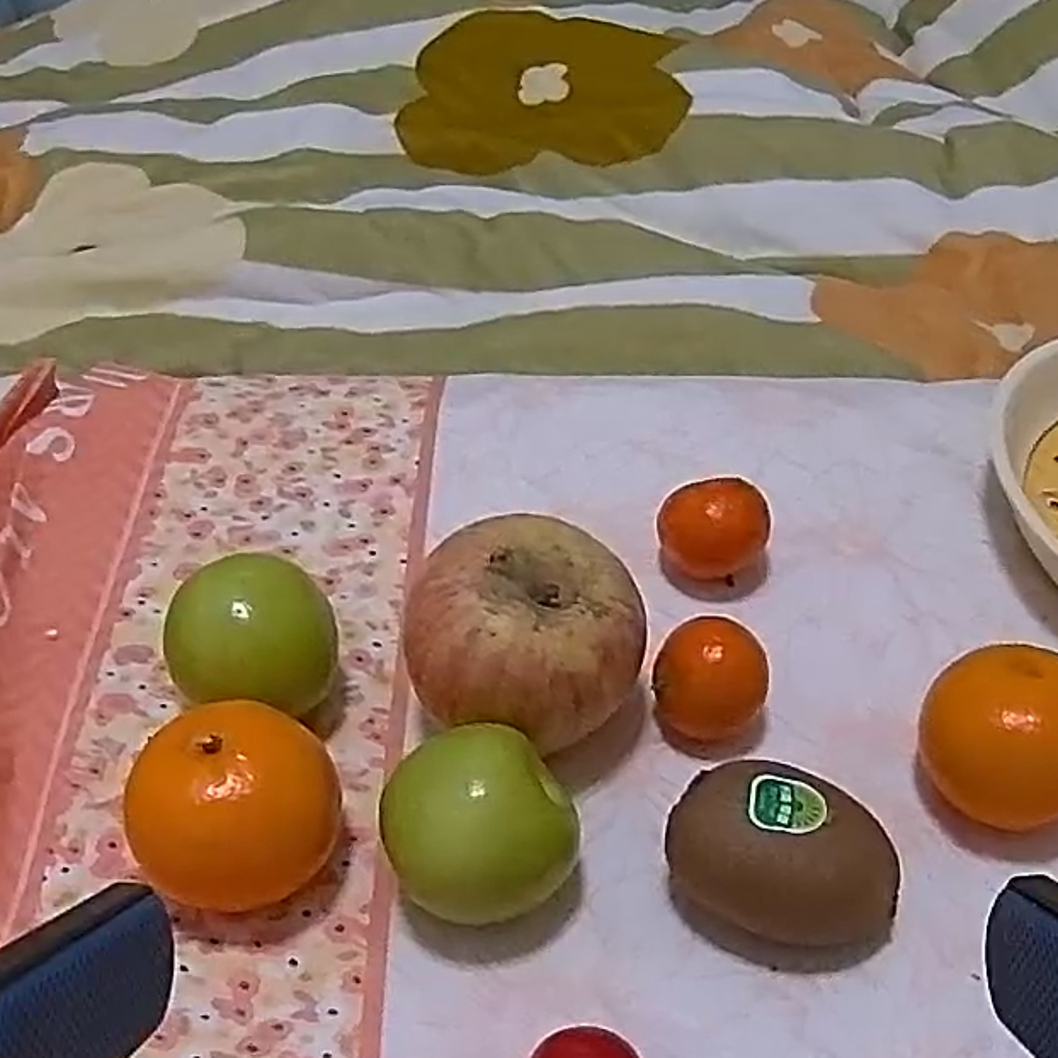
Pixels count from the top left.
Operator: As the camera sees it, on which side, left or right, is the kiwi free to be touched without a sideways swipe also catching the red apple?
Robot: Right
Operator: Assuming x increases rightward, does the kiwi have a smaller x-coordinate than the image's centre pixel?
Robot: No
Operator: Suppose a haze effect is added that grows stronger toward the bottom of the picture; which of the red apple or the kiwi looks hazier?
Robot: The kiwi
